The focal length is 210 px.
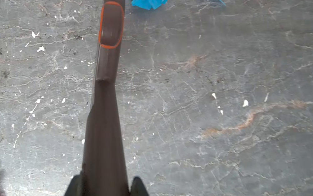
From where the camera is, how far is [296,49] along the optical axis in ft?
1.232

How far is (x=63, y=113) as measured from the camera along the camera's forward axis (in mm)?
288

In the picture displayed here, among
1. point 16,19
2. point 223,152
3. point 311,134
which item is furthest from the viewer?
point 311,134

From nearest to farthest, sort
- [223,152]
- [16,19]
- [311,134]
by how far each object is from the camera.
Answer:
1. [16,19]
2. [223,152]
3. [311,134]

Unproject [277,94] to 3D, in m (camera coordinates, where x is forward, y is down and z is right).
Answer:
(0.366, -0.009, 0.173)

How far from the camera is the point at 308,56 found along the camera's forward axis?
380mm

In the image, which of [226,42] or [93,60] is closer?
[93,60]

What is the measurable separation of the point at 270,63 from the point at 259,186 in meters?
0.166

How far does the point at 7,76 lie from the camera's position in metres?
0.267

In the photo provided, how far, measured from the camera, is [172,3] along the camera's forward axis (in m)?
0.331

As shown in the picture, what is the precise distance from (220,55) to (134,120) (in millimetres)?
162

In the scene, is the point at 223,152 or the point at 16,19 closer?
the point at 16,19

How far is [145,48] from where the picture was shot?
0.318 metres

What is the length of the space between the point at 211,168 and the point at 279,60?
0.186m

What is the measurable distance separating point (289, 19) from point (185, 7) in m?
0.164

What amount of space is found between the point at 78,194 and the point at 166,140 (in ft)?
0.813

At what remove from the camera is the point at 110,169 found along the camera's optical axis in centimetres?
8.9

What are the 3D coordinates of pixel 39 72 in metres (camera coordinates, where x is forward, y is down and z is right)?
(0.279, -0.034, -0.172)

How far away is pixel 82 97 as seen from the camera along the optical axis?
29.4 cm

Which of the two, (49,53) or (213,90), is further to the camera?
(213,90)

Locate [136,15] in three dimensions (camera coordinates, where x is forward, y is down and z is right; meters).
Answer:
(0.316, -0.119, -0.032)

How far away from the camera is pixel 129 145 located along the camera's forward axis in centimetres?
31.0

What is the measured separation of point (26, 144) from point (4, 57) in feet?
0.408
